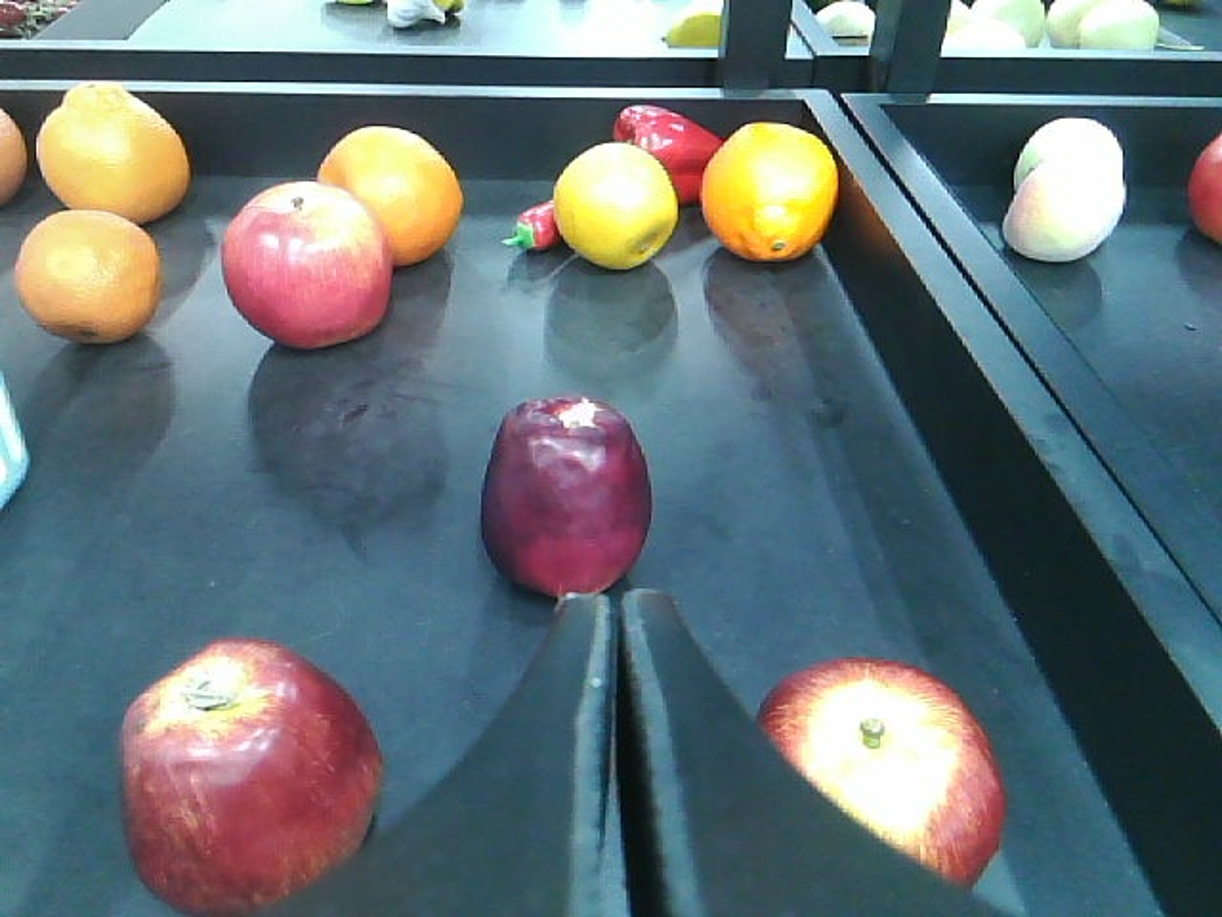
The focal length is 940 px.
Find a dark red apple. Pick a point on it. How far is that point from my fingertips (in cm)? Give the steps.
Where the fingertips would meet: at (609, 663), depth ~ 12.0 cm
Dark red apple: at (564, 495), depth ~ 37.8 cm
Forward = object depth - fingertip depth = 37.8 - 12.0 = 25.8 cm
Right of the fingertips ~ -1.8 cm
Down from the fingertips ~ -0.3 cm
Distance = sqrt(forward**2 + right**2 + down**2) = sqrt(25.8**2 + (-1.8)**2 + (-0.3)**2) = 25.9 cm
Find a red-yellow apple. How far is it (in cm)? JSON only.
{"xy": [883, 763], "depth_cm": 27.6}
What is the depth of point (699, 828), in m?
0.07
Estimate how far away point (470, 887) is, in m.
0.06
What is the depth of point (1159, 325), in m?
0.63
